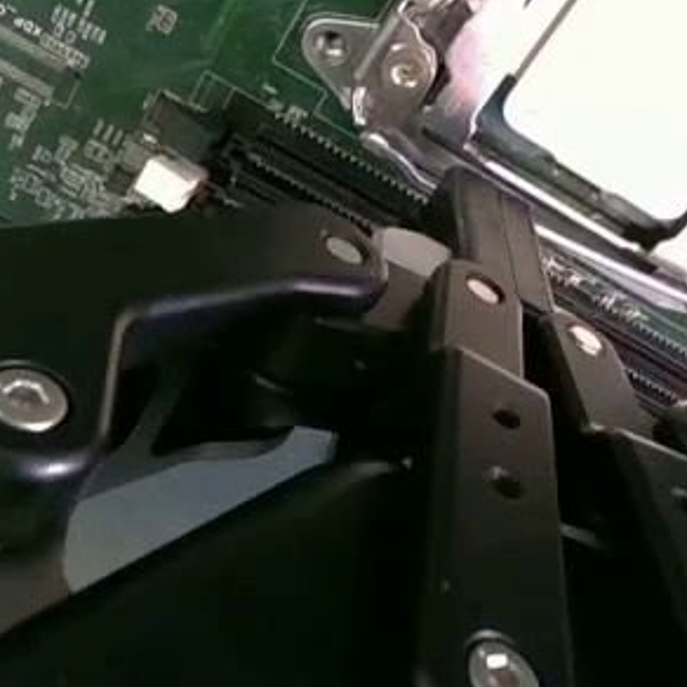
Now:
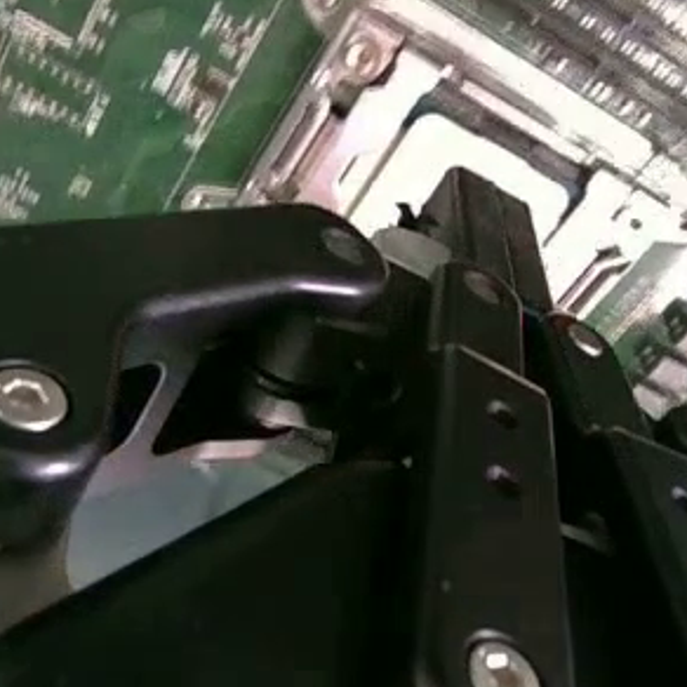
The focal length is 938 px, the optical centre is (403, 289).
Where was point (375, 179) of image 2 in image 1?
[575, 1]
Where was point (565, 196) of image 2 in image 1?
out of view
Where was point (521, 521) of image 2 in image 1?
on the gripper
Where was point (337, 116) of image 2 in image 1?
out of view
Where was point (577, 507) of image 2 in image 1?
on the gripper
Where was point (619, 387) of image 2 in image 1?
on the gripper
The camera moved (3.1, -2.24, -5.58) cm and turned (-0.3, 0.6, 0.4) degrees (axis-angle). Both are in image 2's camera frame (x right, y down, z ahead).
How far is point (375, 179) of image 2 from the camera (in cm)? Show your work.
In image 1: (575, 1)
Lens distortion: small
Without the rotation = (575, 1) rotated by (0.3, -0.6, -0.4) degrees = (563, -5)
Parallax in x = 563 - 375 = 188 px
Pixels from centre = 563 - 403 = 160 px
Depth = (focal length × move right - pixels from centre × move ahead) / parallax = (938 × 3.1 - 160 × (-5.58)) / 188 = (2907.8 - (-892.8)) / 188 = 3800.6 / 188 = 20.2 cm
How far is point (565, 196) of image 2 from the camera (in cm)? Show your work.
In image 1: out of view, so can't triangulate
Depth ≈ 20.1 cm
